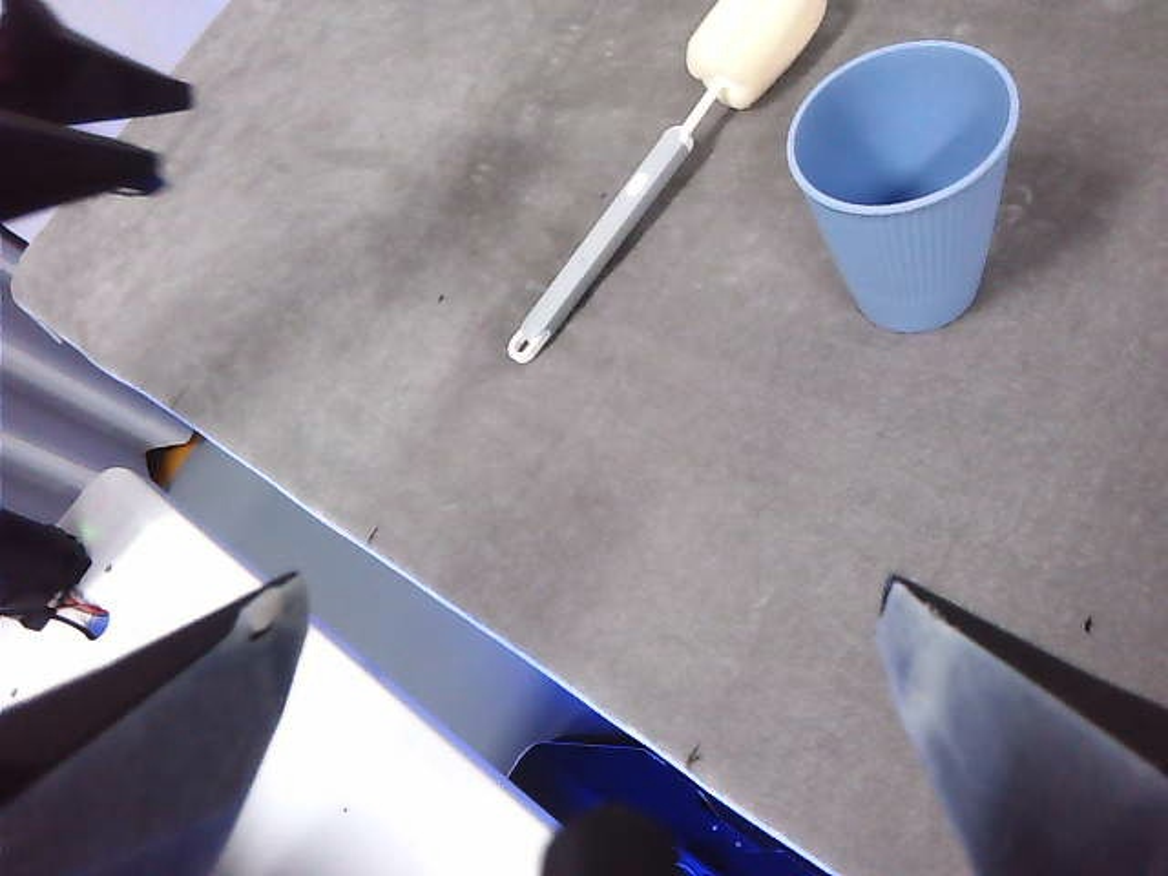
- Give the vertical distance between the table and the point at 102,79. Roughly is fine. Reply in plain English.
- It's 213 millimetres up.
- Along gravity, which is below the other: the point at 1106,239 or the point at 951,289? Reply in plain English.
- It's the point at 1106,239.
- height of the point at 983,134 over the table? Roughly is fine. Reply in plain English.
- It's 73 millimetres up.
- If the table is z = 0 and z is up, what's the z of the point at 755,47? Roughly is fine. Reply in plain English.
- It's 28 millimetres up.
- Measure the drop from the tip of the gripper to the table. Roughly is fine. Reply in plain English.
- The drop is 235 millimetres.
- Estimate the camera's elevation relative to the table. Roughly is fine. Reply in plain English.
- The camera is at 356 millimetres.
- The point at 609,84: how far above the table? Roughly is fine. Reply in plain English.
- It's 0 millimetres up.
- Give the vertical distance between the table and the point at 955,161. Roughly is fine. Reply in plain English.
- Its height is 53 millimetres.
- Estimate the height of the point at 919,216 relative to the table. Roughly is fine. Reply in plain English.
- It's 99 millimetres up.
